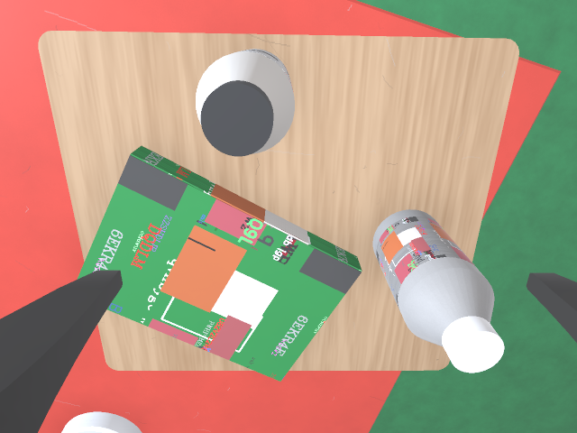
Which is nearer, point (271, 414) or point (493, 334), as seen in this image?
point (493, 334)

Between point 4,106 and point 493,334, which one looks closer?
point 493,334

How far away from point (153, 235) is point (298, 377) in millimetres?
213

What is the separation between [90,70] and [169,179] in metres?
0.096

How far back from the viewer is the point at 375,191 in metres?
0.332

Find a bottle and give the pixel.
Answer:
(243, 103)

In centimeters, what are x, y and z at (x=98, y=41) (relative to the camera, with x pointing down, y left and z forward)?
(-12.3, 13.4, 28.3)

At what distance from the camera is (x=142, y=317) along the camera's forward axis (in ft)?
1.139

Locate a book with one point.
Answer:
[216, 266]

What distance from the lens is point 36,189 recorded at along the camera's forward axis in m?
0.326

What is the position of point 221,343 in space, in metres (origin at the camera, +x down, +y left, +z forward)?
(0.114, 0.060, 0.360)

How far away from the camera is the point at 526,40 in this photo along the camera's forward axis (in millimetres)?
858

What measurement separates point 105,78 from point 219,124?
0.575 ft

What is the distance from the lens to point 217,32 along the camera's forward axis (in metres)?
0.282

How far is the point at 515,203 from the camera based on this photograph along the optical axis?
1009 millimetres

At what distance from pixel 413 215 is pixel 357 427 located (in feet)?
0.857

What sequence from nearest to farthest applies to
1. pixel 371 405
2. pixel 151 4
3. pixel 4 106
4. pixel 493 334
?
pixel 493 334 < pixel 151 4 < pixel 4 106 < pixel 371 405

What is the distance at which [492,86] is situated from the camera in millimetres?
300

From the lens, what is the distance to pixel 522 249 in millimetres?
1062
